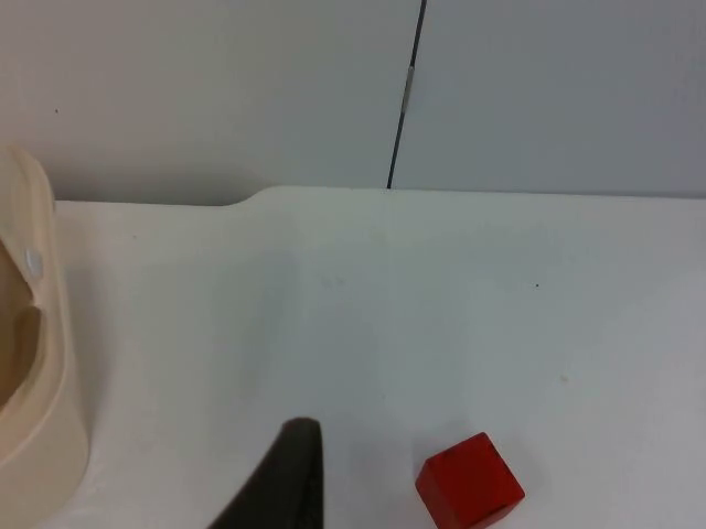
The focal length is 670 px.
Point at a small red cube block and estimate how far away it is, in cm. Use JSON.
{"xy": [470, 483], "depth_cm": 45.1}
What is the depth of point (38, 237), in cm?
42.3
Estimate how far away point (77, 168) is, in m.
0.64
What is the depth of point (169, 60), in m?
0.54
